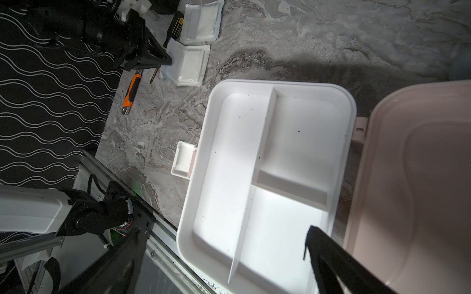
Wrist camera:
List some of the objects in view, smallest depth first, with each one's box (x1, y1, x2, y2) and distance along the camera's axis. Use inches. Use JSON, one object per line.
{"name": "white plastic box", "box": [172, 80, 356, 294], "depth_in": 7.6}
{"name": "white gauze packet", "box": [160, 38, 210, 86], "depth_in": 16.2}
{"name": "white gauze packet", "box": [180, 0, 224, 45], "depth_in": 16.2}
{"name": "orange utility knife", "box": [122, 70, 143, 115], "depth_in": 19.2}

